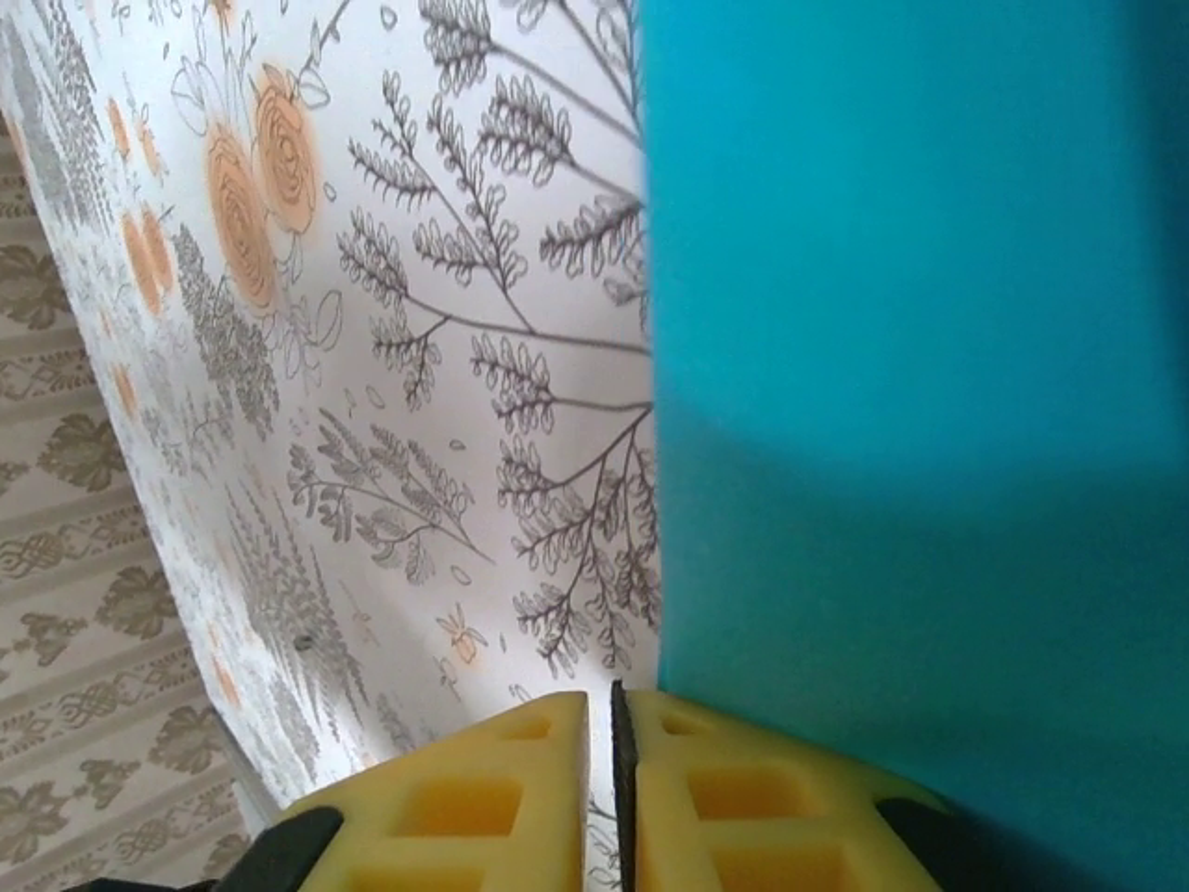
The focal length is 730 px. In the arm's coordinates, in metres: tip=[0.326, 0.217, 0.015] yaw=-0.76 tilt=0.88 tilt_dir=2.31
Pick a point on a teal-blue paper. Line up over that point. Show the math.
Teal-blue paper: at (918, 203)
Going straight down, the gripper lands at: (642, 700)
Offset right in the image ≈ 0.029 m
Offset up in the image ≈ 0.064 m
Image right, in the arm's axes = (cos(yaw), sin(yaw)) = (cos(-0.76), sin(-0.76)) = (0.725, -0.689)
Image up, in the arm's axes = (-sin(yaw), cos(yaw)) = (0.689, 0.725)
Move = offset right × image right + offset up × image up = 0.029 × (0.725, -0.689) + 0.064 × (0.689, 0.725) = (0.065, 0.026) m
Goal = tip + move = (0.326, 0.217) + (0.065, 0.026) = (0.391, 0.243) m
Distance to move = √(0.065² + 0.026²) = 0.070 m
Already lined up (within 0.02 m)? 0.070 ≥ 0.02, so no
